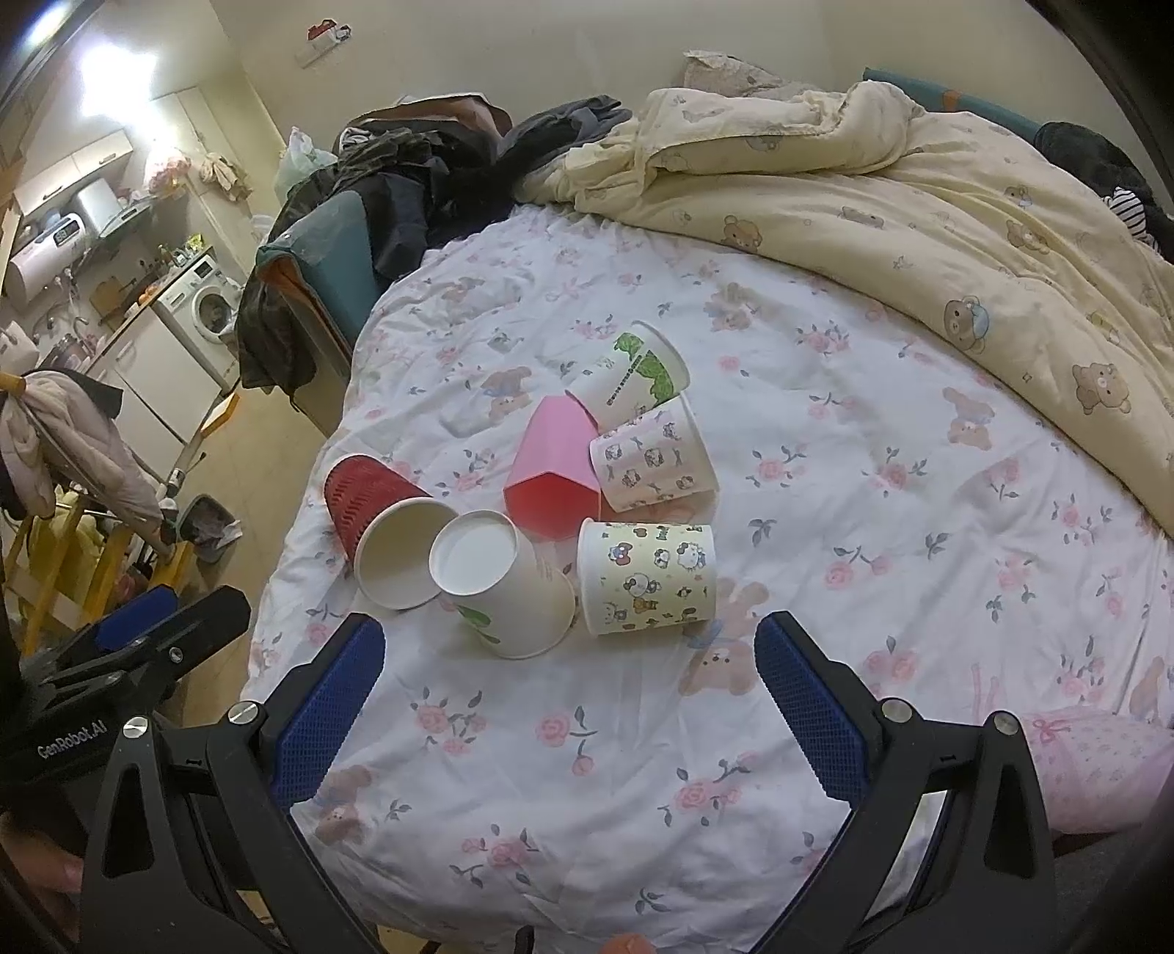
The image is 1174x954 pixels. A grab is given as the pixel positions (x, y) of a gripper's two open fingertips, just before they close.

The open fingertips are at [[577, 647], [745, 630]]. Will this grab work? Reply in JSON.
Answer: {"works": false, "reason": "slips"}

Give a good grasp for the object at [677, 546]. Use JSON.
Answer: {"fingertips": [[575, 597], [731, 558]]}

